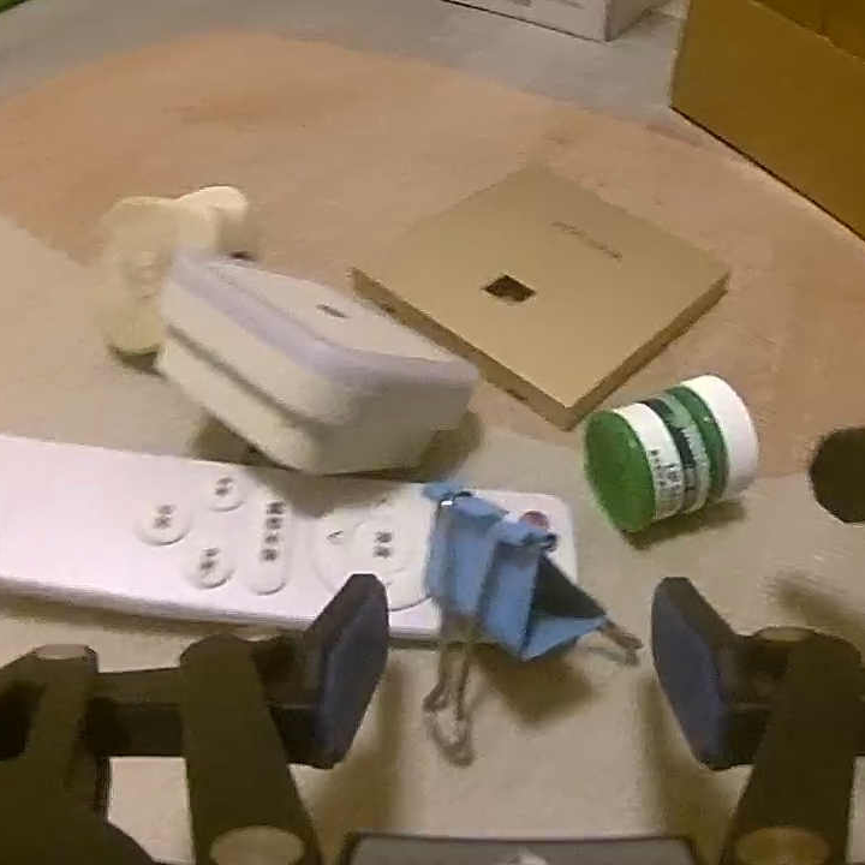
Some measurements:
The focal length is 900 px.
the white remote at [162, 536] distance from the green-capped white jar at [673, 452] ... 11.5 cm.
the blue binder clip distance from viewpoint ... 15.0 cm.
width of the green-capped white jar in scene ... 4.2 cm.
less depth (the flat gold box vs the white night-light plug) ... The white night-light plug.
